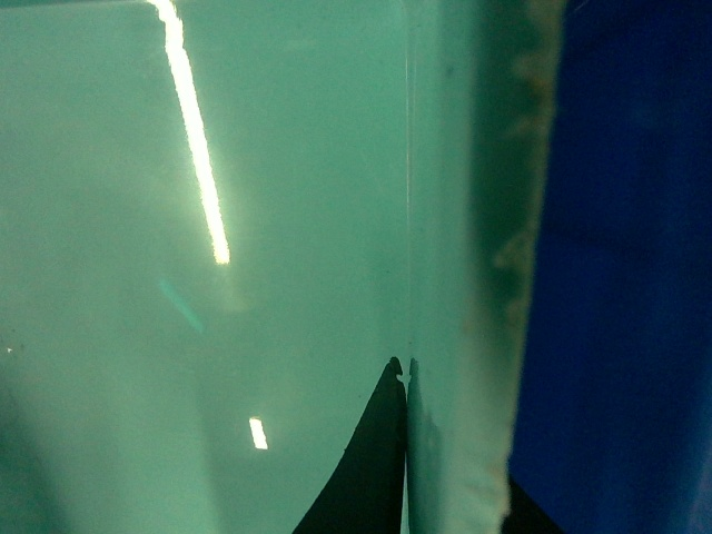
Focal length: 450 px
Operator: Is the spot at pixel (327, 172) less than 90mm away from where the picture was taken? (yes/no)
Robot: No.
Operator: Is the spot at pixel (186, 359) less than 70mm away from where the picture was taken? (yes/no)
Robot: No.
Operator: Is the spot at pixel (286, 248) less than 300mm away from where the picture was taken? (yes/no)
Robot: Yes.
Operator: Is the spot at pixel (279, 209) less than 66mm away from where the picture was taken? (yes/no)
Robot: No.
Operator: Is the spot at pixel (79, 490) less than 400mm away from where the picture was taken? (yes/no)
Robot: Yes.
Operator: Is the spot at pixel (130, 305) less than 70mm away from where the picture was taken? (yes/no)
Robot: No.
